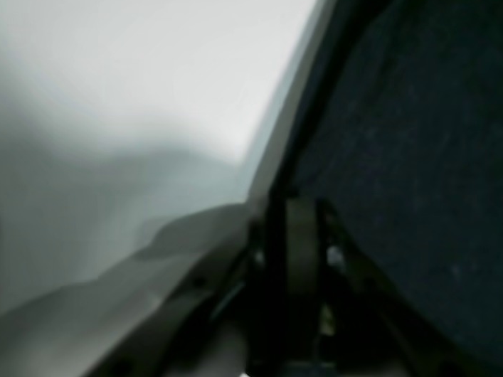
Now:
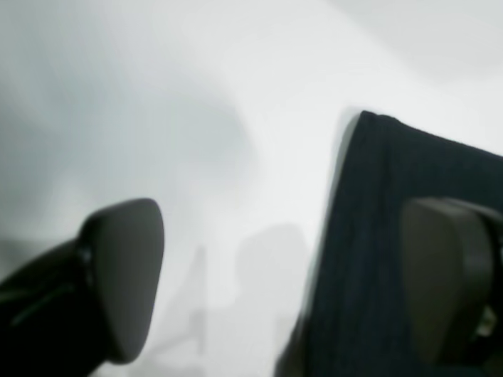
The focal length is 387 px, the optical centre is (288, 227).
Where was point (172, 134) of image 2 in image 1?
out of view
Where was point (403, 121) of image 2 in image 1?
out of view
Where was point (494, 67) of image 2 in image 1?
out of view
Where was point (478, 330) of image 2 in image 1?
on the gripper
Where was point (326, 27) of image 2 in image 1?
out of view
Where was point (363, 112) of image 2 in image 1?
out of view
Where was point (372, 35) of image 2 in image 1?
out of view
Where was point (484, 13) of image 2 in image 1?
out of view
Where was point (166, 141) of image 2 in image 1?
out of view
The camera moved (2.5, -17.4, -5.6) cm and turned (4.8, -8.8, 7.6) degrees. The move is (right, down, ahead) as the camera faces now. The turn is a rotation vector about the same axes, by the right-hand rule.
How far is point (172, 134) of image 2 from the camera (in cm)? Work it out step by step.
Same point in image 1: out of view, so can't triangulate
Estimated depth ≈ 17.2 cm
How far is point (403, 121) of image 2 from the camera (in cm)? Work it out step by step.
Same point in image 1: out of view, so can't triangulate
Estimated depth ≈ 18.4 cm
